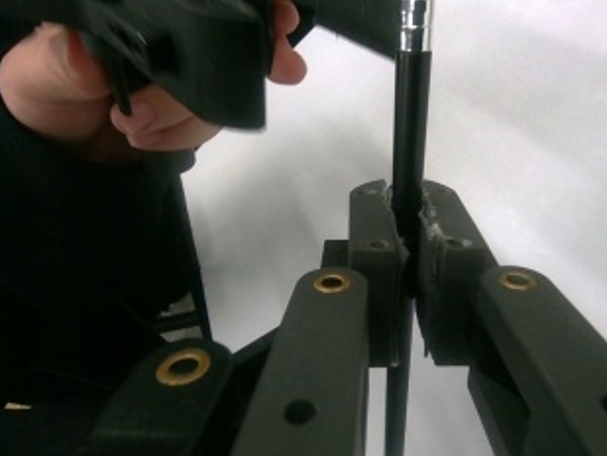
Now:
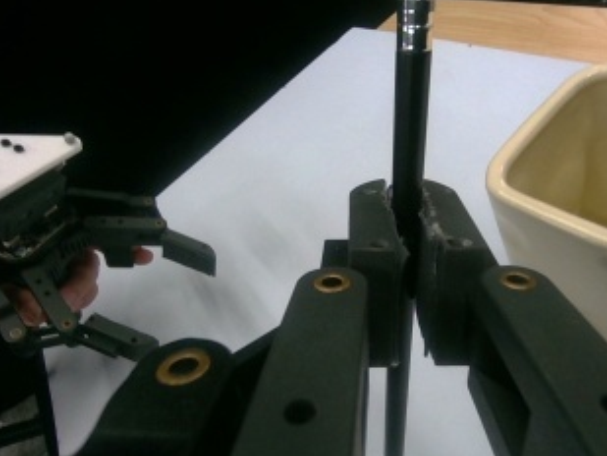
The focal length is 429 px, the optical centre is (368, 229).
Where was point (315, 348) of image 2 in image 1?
on the gripper
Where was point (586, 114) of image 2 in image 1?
out of view
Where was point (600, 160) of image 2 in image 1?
out of view
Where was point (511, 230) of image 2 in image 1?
out of view
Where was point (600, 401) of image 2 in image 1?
on the gripper
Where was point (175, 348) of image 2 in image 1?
on the gripper
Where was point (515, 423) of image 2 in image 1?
on the gripper
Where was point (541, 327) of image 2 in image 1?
on the gripper
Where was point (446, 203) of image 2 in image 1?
on the gripper
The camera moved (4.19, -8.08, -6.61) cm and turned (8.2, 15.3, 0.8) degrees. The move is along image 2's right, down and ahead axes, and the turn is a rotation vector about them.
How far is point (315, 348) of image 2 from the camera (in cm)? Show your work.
Same point in image 1: it moves with the camera, so can't triangulate
Depth ≈ 6.0 cm
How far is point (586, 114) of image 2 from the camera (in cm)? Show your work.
Same point in image 1: out of view, so can't triangulate
Depth ≈ 18.6 cm
